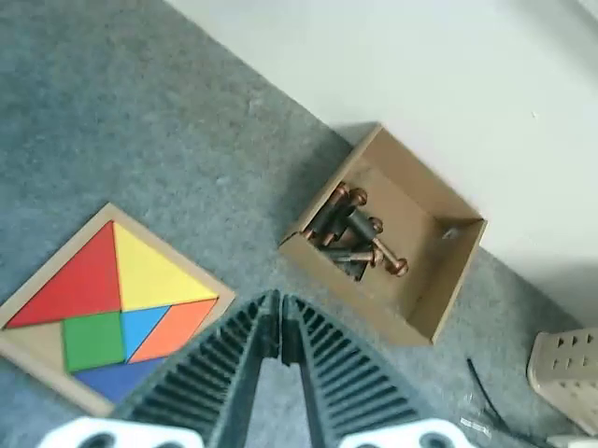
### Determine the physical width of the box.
About 0.156 meters

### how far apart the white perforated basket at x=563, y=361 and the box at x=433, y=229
About 0.186 meters

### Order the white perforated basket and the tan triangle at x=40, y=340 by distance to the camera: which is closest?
The tan triangle

